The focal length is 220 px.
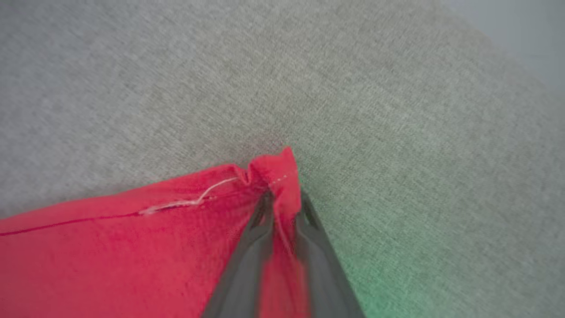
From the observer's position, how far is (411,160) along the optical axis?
11.4 centimetres

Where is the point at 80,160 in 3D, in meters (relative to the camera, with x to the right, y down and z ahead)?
(-0.104, 0.001, 0.110)

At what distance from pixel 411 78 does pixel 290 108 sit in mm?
68

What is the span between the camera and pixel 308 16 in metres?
0.118

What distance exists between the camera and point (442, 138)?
0.115 m

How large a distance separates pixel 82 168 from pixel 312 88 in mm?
126

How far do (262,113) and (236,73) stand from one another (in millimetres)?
25

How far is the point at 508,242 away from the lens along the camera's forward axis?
111 millimetres

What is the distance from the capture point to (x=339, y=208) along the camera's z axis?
11.2 cm

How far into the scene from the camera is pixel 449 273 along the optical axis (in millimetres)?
110

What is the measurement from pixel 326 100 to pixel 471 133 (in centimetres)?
8.0

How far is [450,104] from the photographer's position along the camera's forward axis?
0.117 meters

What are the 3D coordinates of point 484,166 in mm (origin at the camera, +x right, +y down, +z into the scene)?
(108, 4, 114)

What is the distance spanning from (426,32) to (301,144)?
97 mm

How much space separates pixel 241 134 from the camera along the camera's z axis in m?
0.114

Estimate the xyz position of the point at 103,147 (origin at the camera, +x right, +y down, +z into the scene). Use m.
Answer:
(-0.092, -0.006, 0.111)

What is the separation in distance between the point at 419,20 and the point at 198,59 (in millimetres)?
125

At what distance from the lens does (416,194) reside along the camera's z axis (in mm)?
113
